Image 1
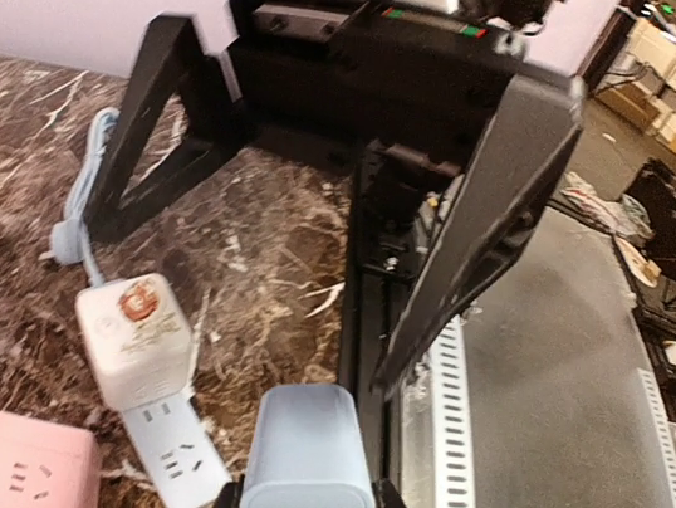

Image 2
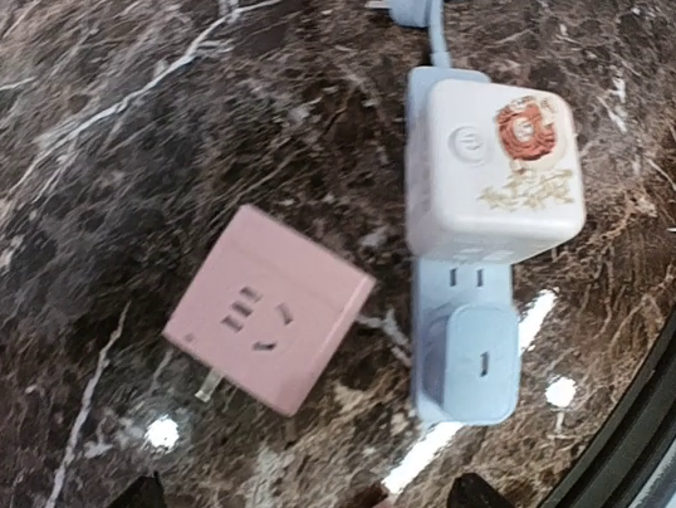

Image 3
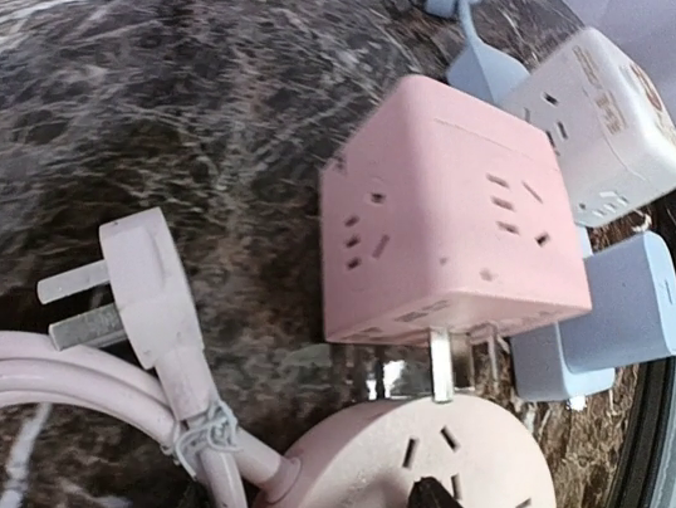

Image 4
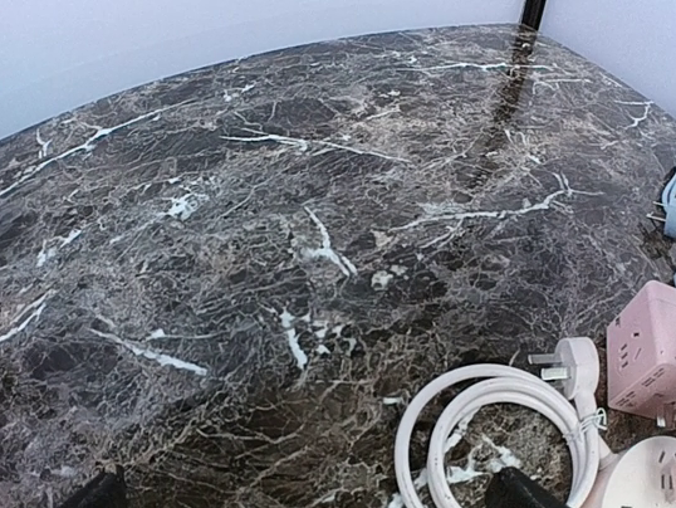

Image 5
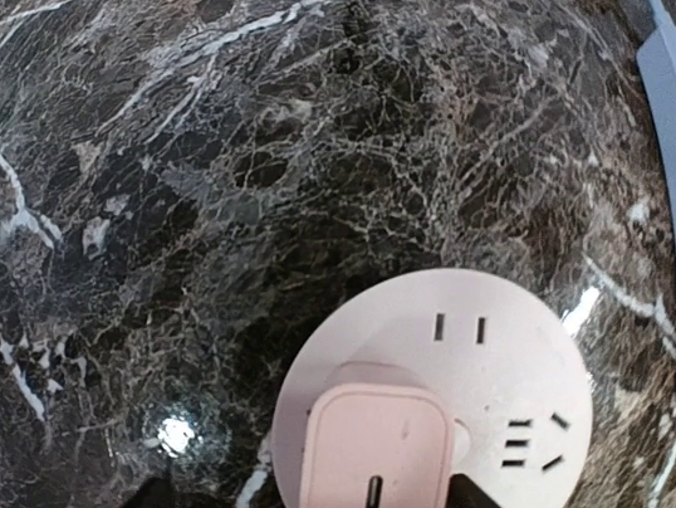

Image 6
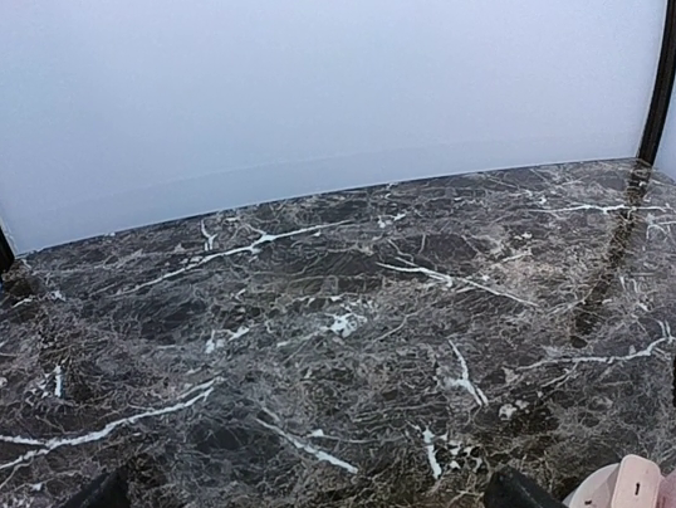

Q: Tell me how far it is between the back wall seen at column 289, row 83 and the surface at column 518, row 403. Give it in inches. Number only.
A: 17.2
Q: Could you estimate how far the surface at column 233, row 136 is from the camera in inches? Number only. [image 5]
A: 6.2
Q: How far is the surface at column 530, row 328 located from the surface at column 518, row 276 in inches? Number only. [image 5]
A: 1.4
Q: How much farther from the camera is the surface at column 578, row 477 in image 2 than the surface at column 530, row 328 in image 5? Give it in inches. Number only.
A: 3.1
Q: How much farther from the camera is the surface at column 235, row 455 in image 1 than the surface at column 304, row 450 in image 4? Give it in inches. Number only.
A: 2.5
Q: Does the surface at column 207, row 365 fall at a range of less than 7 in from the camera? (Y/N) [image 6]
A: N
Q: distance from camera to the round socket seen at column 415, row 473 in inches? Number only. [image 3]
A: 3.8
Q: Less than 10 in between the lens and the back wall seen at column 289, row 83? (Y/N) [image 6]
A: N
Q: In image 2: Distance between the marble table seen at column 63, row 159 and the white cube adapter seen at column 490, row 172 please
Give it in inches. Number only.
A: 9.4
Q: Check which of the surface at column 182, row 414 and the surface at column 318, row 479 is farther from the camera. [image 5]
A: surface at column 182, row 414
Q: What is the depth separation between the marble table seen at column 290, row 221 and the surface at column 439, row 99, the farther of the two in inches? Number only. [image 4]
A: 5.5
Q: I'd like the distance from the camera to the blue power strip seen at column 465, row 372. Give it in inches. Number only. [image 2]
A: 5.5
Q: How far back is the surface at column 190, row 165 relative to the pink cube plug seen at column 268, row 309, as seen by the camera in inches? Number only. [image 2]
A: 2.8
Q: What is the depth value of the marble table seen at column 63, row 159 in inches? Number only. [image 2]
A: 8.9
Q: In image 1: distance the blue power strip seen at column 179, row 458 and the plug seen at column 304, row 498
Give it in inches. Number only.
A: 7.5
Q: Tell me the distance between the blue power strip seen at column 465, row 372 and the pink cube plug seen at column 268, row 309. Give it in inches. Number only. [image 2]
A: 2.9
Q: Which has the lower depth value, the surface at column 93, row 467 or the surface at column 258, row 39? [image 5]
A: surface at column 93, row 467
